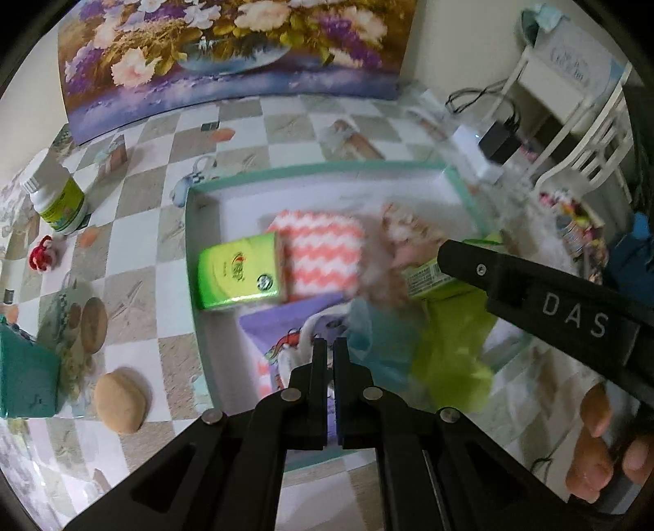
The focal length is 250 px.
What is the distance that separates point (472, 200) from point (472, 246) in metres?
0.190

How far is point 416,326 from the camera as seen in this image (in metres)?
0.184

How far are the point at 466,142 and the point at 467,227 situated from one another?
0.206m

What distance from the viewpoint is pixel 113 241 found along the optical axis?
0.612 feet

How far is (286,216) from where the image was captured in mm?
186

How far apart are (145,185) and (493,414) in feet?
1.477

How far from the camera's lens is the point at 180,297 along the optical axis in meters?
0.183

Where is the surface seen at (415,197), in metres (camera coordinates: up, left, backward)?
(0.095, -0.103, -0.265)

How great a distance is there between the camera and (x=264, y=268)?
160 mm

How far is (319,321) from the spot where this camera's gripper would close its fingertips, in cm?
1.6

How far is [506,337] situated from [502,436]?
11.0 centimetres

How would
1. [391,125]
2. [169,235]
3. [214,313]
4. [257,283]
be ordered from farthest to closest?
1. [391,125]
2. [169,235]
3. [214,313]
4. [257,283]

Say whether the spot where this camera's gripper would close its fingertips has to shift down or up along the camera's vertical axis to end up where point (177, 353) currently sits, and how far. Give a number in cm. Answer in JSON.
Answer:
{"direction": "down", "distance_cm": 2.3}

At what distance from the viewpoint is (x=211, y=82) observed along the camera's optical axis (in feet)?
0.866

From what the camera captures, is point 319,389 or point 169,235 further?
point 169,235

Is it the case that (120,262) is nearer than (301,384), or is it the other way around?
(301,384)

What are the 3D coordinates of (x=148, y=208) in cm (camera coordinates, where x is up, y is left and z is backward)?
(7.5, 18.6, -20.7)

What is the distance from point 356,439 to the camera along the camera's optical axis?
2.58 inches

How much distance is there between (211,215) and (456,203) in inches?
10.89

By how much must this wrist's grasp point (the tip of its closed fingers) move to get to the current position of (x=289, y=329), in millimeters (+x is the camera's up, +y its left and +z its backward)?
(7, 21, -12)

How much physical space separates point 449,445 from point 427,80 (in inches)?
25.61

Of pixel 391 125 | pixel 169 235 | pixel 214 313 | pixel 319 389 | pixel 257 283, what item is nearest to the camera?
pixel 319 389

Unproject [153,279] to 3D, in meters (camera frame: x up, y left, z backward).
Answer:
(0.001, 0.152, -0.183)

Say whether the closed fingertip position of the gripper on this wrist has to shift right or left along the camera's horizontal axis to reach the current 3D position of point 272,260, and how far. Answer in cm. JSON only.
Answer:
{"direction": "left", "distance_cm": 3.5}

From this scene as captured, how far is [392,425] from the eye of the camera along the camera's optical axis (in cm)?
6.3

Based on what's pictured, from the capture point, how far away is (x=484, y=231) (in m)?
0.242

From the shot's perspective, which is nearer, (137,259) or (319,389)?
(319,389)
